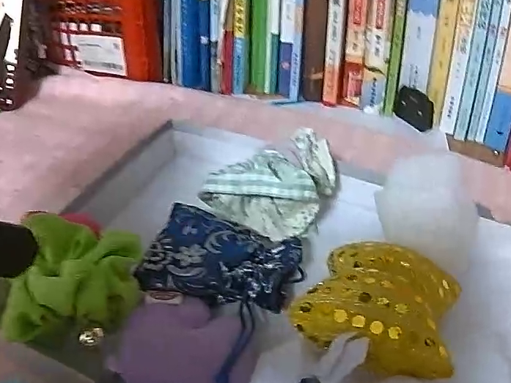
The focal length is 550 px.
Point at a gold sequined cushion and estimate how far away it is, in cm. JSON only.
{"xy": [377, 309], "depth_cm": 24.3}
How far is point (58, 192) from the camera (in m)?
0.410
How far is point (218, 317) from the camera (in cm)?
28.6
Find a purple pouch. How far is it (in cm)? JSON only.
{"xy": [177, 351], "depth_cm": 26.2}
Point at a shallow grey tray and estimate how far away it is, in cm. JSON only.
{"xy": [141, 147], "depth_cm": 39.7}
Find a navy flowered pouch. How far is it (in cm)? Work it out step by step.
Pixel: (215, 263)
Opposite edges: (151, 242), (293, 286)
Size in the image = sqrt((293 - 151)**2 + (286 - 242)**2) = 149 px
Physical size ~ 8.6 cm
Distance from the camera = focal length * physical size / size in the image = 550 * 8.6 / 149 = 31.7 cm
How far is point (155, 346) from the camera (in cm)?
26.6
